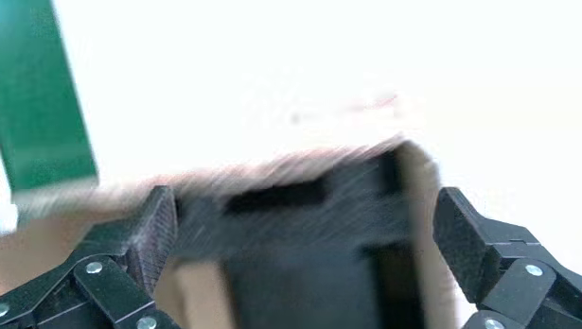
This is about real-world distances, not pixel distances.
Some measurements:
| the spot at (579, 226) ↔ the spot at (432, 74) distance | 191 millimeters. |
| Euclidean distance the spot at (242, 55) to the spot at (567, 27) | 267 millimeters. |
| camera depth of the spot at (308, 288) | 449 millimeters. |
| the spot at (242, 55) depth (from camera) | 385 millimeters. |
| the spot at (523, 173) depth value | 365 millimeters. |
